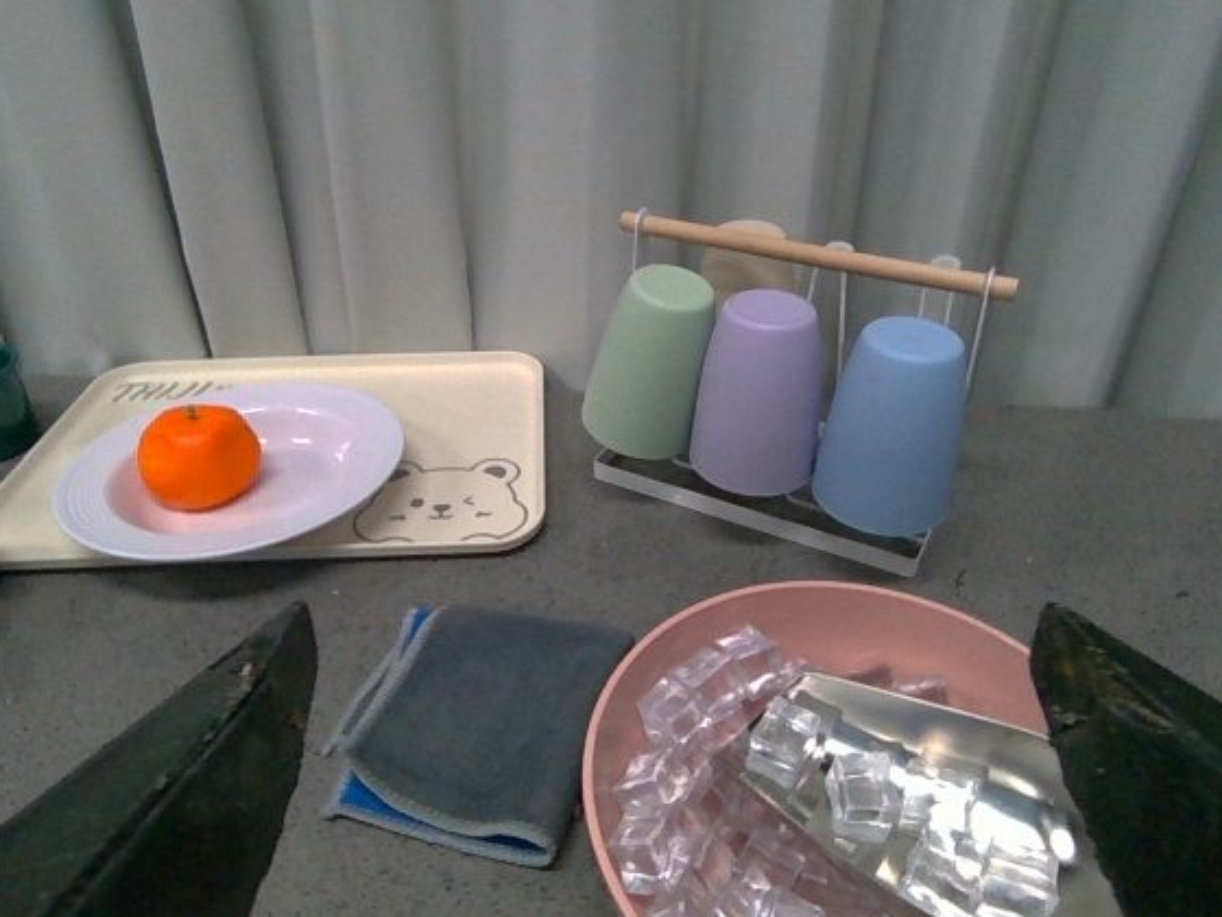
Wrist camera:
What width must the gripper clear to close on the orange? -> 7.5 cm.
Straight-line distance, the plate located at (332,468) to the orange located at (201,455)? -> 9.6 cm.
The orange — depth? -> 55.5 cm.
What is the depth value of the plate? -> 62.6 cm.
